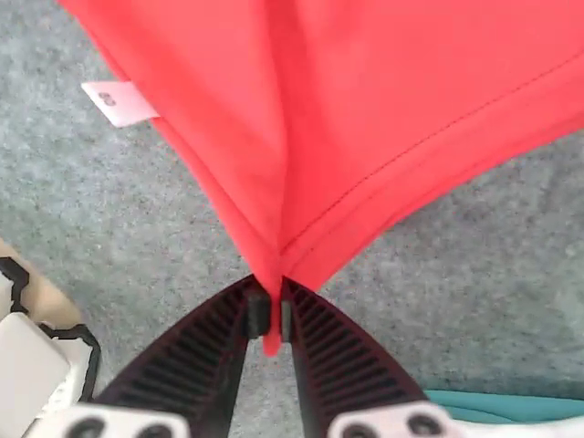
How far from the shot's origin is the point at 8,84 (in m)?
0.169

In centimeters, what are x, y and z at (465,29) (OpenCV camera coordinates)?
(5.4, -6.2, 13.5)

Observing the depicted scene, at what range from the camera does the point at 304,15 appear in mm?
135

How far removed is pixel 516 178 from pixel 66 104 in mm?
186

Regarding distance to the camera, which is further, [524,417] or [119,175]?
[524,417]

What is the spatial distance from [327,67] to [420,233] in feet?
0.271

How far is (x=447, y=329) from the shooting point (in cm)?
20.6

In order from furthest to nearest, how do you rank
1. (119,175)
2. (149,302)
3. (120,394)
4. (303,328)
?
(149,302) → (119,175) → (303,328) → (120,394)

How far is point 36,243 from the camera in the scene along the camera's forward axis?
0.672ft

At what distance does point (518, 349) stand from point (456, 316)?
0.037 meters

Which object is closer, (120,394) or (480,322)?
(120,394)

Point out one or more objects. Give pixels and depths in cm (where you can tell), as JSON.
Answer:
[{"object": "small white tag", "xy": [119, 103]}, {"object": "red cloth", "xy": [365, 119], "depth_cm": 14.9}]

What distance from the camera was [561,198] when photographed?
167 millimetres

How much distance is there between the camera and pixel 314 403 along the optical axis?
0.268ft

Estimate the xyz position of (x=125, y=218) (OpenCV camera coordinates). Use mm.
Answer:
(-82, 0, 193)

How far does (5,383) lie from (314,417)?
0.572ft

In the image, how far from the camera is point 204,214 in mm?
188

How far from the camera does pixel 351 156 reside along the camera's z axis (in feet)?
0.503
